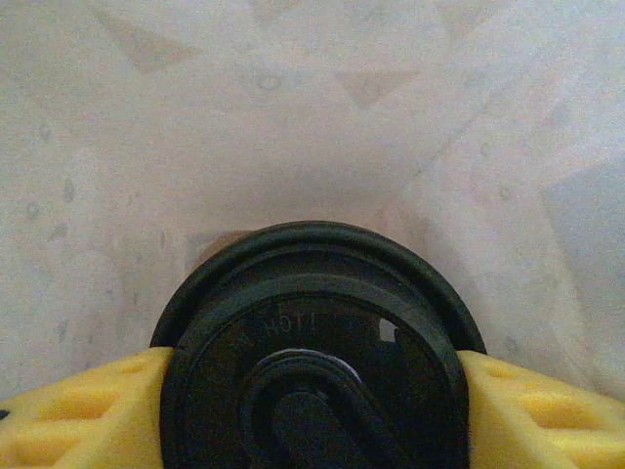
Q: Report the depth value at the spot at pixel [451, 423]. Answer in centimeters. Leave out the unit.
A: 7.8
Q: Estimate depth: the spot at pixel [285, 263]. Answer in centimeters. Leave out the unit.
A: 8.4
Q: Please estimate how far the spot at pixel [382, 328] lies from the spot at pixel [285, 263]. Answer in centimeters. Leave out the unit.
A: 2.5
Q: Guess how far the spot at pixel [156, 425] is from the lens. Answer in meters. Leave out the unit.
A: 0.082
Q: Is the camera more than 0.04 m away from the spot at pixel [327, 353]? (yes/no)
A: Yes
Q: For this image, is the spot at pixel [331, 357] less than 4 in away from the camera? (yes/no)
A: Yes
